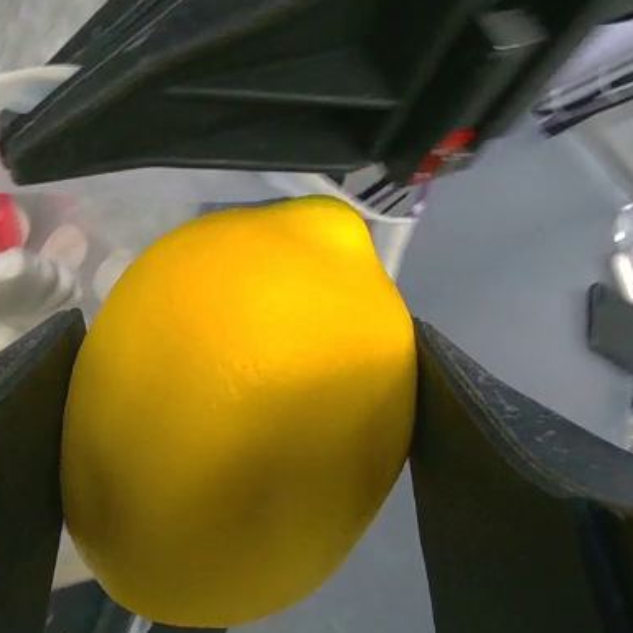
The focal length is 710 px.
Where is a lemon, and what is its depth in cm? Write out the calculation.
Position in the image: (244, 384)
Endpoints: (66, 405), (412, 417)
Size in the image = √((412 − 66)² + (417 − 405)²) = 346 px
True size ≈ 5.9 cm
Depth = focal length × true size / size in the image = 710 × 5.9 / 346 = 12.1 cm
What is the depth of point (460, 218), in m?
0.637
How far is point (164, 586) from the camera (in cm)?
11.3
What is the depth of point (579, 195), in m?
0.791
